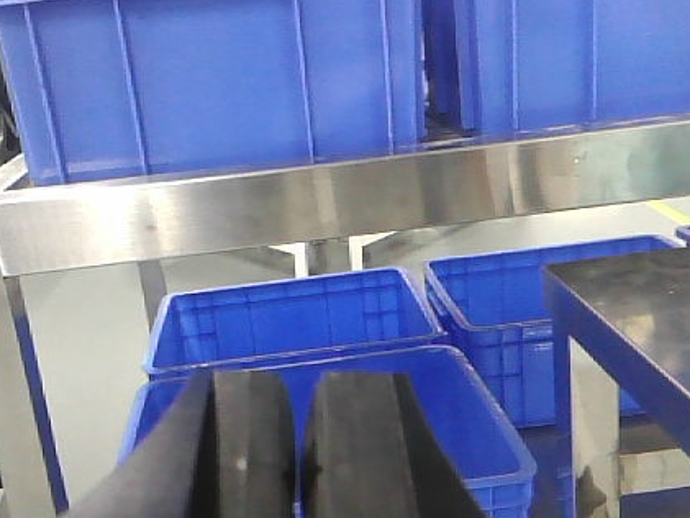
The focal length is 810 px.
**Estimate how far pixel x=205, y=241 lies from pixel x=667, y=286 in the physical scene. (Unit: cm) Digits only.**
33.4

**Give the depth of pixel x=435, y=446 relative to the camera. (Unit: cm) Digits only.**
10.0

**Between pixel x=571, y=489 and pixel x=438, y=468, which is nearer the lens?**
pixel x=438, y=468

